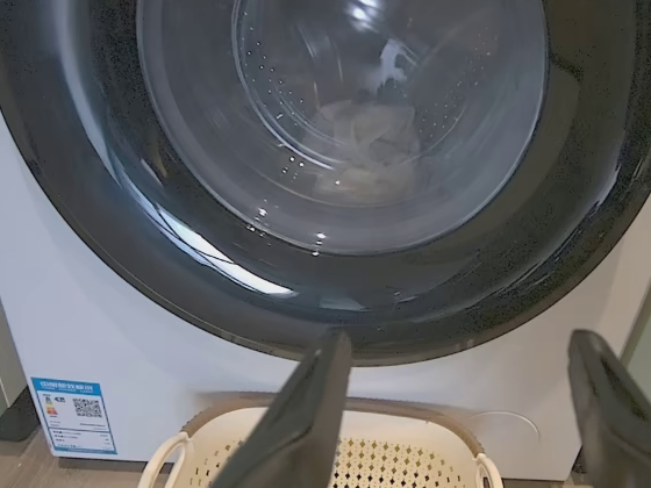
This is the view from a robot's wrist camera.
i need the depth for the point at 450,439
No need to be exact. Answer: 0.56 m
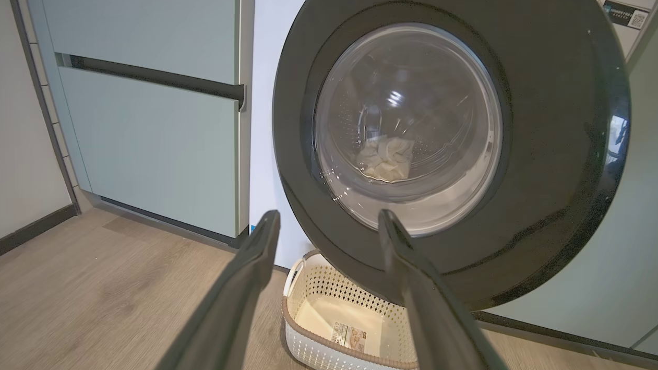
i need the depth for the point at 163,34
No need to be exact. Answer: 0.50 m
